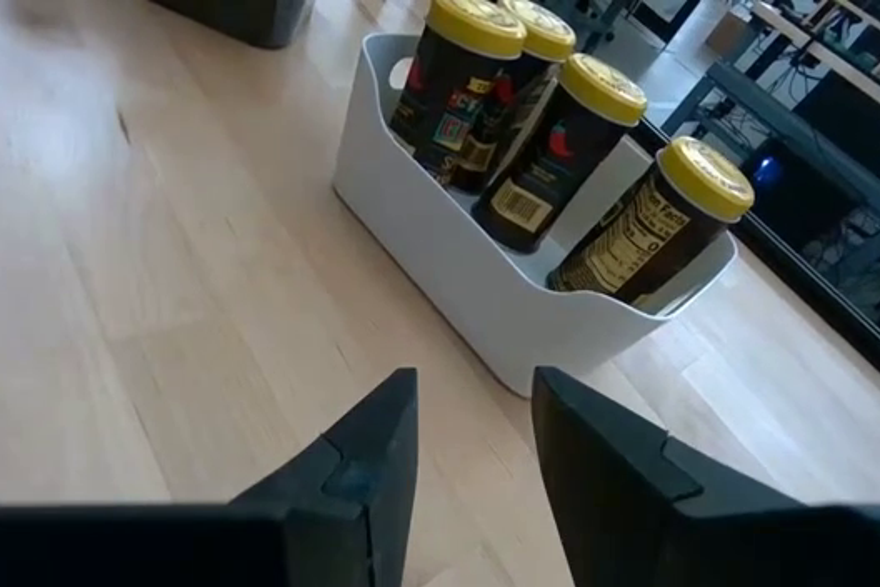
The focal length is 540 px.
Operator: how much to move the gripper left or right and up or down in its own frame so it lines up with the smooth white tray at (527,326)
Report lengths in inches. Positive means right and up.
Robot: 1.2, -1.6
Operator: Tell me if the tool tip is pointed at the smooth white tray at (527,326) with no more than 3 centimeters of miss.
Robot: nope
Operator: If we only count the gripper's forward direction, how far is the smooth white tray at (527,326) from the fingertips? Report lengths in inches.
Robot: 4.9
